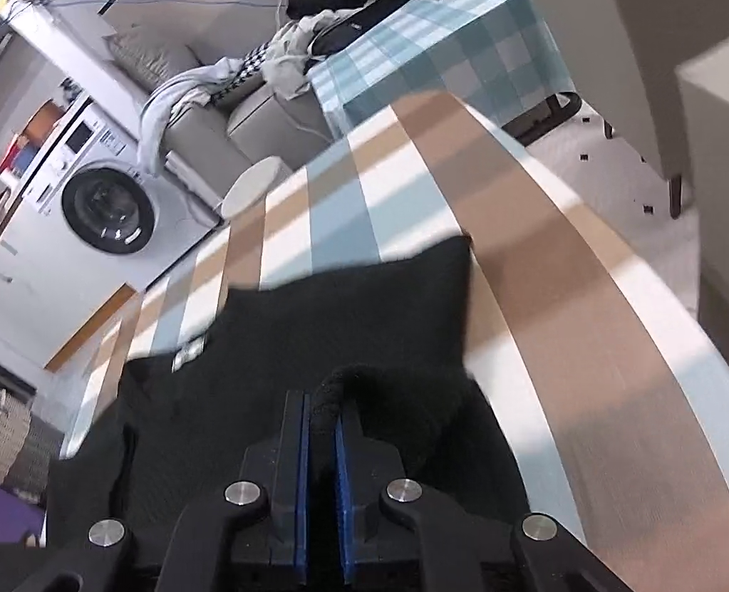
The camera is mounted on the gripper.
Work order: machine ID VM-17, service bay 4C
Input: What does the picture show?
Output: A gripper holds part of a black garment lying on a striped fabric surface, with a washing machine and a sofa in the background.
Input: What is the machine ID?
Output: VM-17
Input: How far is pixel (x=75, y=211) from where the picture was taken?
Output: ~1.92 m.
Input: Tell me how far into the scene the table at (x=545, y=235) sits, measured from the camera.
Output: ~0.26 m.
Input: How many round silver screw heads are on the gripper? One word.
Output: Four
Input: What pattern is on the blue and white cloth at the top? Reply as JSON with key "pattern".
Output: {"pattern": "checkered"}
